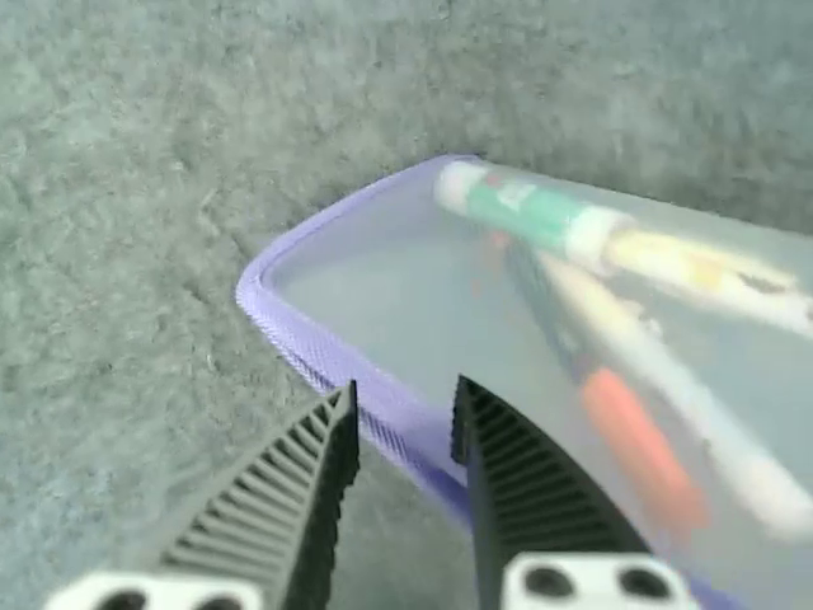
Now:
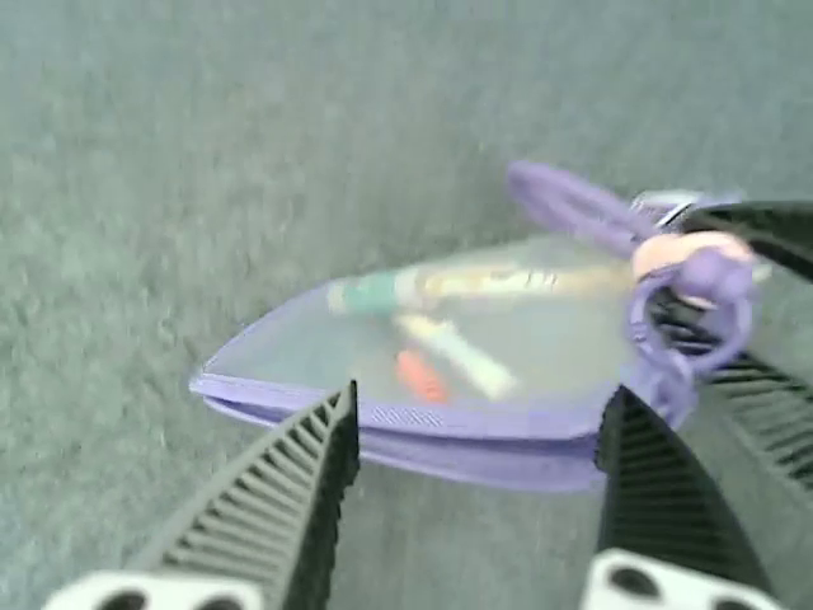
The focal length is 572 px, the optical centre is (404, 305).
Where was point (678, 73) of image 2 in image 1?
out of view
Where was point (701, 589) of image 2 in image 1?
on the gripper
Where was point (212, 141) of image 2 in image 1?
out of view
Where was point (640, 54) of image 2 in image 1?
out of view
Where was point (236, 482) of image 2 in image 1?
on the gripper
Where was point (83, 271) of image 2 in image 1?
[97, 136]
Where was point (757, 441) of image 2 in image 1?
out of view
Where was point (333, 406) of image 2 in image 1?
on the gripper
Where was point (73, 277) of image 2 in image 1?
[85, 144]
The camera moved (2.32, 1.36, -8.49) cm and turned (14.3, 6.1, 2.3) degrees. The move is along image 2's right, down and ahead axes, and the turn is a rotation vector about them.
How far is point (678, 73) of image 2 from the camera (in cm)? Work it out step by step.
In image 1: out of view, so can't triangulate
Depth ≈ 46.3 cm
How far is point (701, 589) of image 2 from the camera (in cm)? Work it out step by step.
In image 1: it moves with the camera, so can't triangulate
Depth ≈ 7.0 cm
